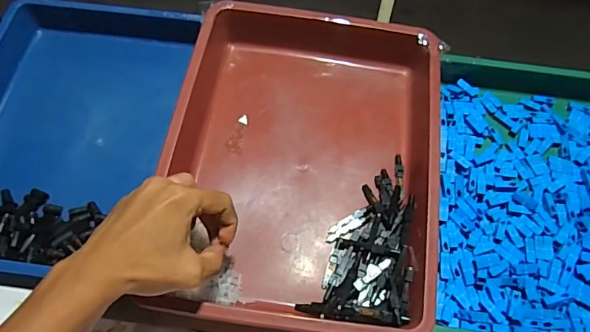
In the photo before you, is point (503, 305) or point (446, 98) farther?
point (446, 98)

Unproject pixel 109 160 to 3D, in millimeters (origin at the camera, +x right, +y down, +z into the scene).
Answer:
(-209, -6, 525)

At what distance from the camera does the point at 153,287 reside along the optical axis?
1.095 ft

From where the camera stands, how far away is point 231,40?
1.855 feet

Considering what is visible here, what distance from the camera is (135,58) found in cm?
55.7

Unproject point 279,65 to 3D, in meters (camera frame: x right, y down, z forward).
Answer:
(-0.018, -0.122, 0.563)

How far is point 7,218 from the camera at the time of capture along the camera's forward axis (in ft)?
1.49

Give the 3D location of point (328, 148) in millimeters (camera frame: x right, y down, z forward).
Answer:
(38, -19, 511)

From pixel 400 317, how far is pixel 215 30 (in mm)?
368

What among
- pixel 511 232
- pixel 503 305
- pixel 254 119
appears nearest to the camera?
pixel 503 305

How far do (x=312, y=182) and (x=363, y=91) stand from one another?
135 mm

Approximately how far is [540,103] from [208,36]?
0.39 meters

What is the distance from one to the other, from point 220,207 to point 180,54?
269mm

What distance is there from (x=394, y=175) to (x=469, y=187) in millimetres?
79

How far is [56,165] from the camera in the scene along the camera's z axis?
1.619ft

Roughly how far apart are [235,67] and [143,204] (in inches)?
10.01

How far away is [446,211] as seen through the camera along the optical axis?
17.82 inches

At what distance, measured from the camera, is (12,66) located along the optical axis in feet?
1.78

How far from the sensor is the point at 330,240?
45.9 cm

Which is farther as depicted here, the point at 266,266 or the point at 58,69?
the point at 58,69

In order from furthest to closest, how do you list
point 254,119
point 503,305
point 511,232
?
point 254,119 → point 511,232 → point 503,305

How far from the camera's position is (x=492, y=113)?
1.725 ft
